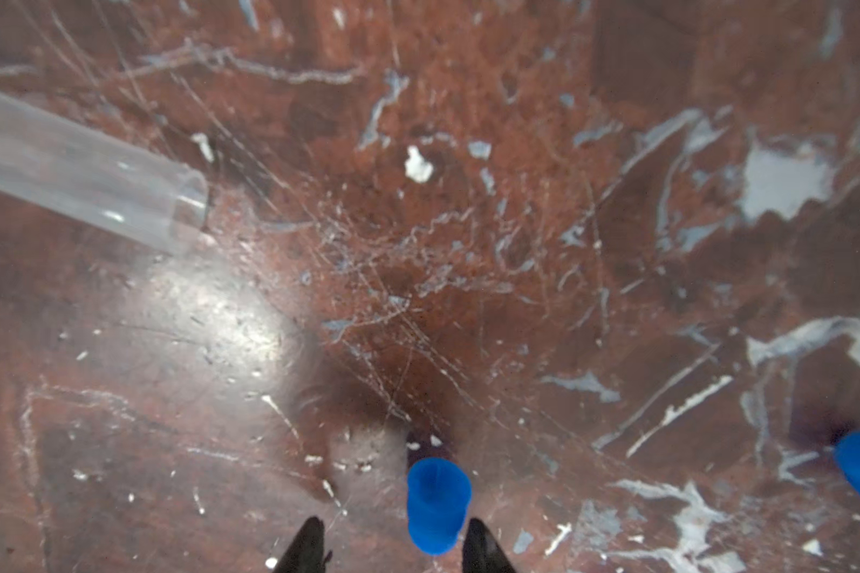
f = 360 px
the blue stopper @ [436, 479] vs the tube, which is further away -> The blue stopper.
In the actual world, the tube @ [76, 190] is how far from the blue stopper @ [436, 479]? Round it. -> About 0.10 m.
